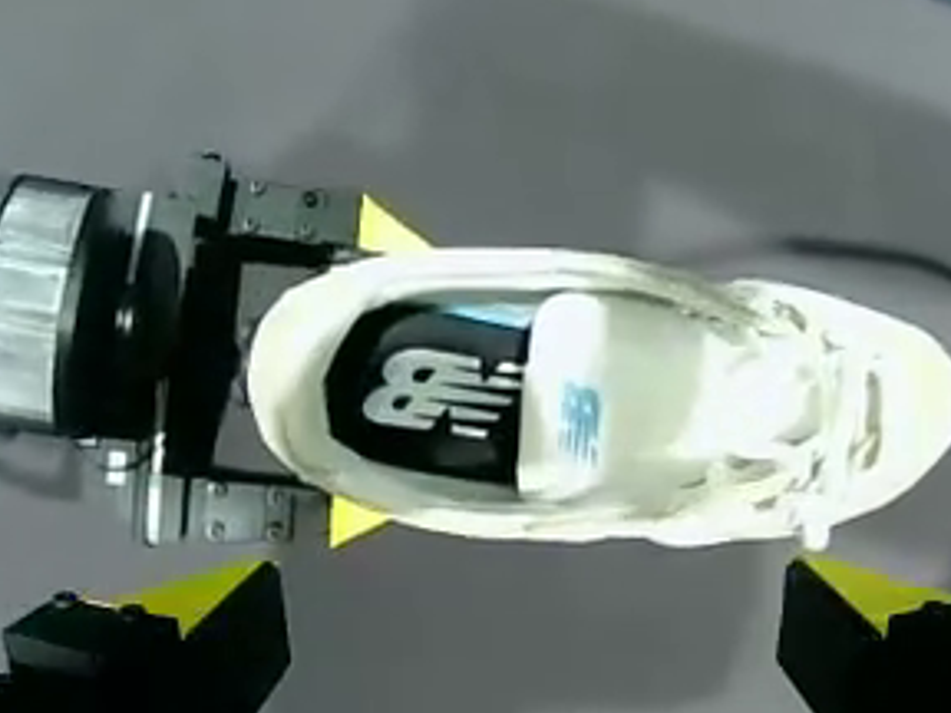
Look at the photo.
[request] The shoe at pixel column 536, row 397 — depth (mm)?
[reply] 211 millimetres
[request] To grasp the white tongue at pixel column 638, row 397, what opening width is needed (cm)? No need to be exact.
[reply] 6 centimetres
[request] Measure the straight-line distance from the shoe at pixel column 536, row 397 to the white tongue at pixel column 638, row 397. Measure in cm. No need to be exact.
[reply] 3 centimetres
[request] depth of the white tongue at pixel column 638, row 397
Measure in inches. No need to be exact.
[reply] 8 inches
